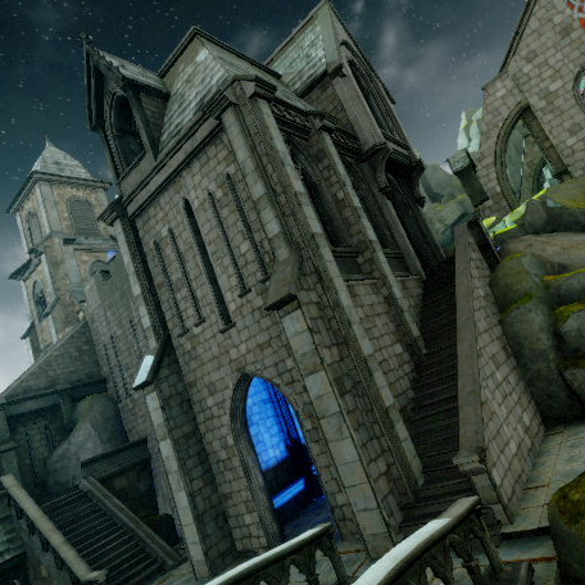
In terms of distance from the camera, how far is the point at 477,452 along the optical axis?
25.1 ft

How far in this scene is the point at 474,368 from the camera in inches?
372

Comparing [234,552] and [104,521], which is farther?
[104,521]

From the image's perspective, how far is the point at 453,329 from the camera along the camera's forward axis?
40.6ft

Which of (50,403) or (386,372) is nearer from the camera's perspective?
(386,372)

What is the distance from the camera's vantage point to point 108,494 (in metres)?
18.8

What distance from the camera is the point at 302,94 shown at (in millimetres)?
18465

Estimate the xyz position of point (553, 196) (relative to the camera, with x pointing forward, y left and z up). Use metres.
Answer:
(17.22, -11.83, 4.34)

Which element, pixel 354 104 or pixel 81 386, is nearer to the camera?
pixel 354 104

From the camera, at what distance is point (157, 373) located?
1407 cm

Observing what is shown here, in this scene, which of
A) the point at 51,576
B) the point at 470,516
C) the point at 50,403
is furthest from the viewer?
the point at 50,403

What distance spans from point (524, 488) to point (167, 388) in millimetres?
10656

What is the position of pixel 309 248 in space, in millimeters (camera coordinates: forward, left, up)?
(10589, -485, 1170)

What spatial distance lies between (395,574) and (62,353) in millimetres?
24239

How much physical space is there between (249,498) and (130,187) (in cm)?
1148

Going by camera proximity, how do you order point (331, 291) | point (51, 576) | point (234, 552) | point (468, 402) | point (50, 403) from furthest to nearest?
point (50, 403) > point (51, 576) > point (234, 552) > point (331, 291) > point (468, 402)

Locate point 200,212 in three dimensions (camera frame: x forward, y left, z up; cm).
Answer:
(1363, 292, 265)

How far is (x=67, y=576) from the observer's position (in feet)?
48.7

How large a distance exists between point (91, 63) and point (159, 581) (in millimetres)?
18827

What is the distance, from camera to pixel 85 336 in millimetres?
25592

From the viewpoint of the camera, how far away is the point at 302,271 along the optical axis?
1045cm

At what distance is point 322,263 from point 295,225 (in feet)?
4.19

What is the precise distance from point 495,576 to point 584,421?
275 inches
